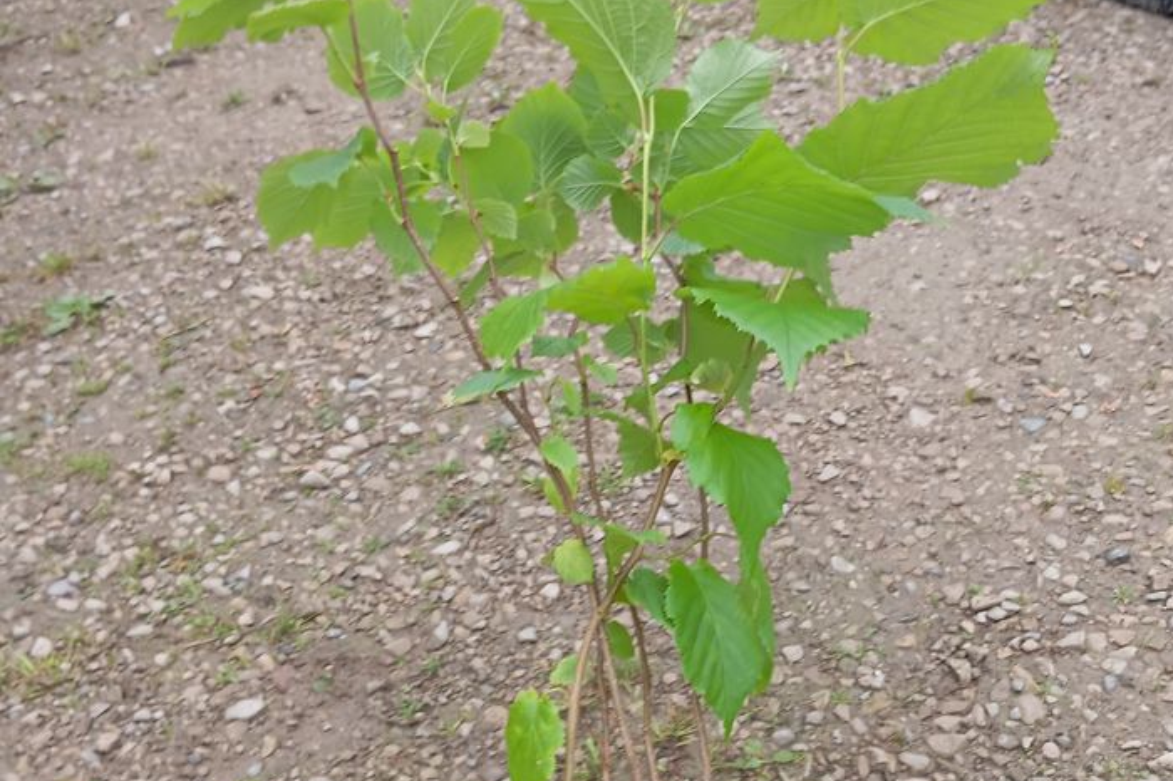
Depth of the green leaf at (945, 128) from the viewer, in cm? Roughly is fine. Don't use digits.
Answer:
Sixty-nine centimetres
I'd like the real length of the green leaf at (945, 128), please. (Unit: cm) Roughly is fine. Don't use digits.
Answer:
Eight centimetres
